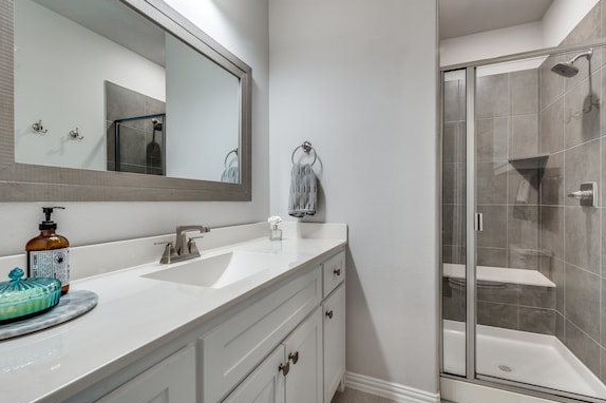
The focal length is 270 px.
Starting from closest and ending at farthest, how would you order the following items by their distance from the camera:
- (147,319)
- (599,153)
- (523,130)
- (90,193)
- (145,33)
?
(147,319) → (90,193) → (145,33) → (599,153) → (523,130)

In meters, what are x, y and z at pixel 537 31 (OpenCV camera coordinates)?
(1.97, -1.42, 2.18)

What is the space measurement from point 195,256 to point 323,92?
1159 mm

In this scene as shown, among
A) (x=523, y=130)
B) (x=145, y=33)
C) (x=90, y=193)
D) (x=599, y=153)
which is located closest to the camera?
(x=90, y=193)

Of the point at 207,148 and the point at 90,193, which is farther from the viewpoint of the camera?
the point at 207,148

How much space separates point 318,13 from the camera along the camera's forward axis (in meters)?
1.64

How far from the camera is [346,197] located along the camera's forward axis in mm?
1568

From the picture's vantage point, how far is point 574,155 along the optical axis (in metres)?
1.46

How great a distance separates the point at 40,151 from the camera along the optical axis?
2.54ft

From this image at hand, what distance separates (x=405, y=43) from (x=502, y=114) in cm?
77

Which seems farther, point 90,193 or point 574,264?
point 574,264

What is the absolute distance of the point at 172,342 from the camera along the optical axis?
20.4 inches

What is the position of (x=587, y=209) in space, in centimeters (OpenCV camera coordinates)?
(155, 4, 141)

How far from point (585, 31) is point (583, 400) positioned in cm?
201

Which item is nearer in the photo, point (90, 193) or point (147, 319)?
point (147, 319)

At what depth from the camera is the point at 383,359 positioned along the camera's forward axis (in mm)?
1482

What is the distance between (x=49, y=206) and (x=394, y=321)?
153 cm

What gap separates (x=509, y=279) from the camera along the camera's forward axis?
1.72 m

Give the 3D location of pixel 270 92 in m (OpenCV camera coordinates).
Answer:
(-0.20, -0.71, 1.78)

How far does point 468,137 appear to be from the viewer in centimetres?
150

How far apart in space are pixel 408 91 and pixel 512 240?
1202 mm

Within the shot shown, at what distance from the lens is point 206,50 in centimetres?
129

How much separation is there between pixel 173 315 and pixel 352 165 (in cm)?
122
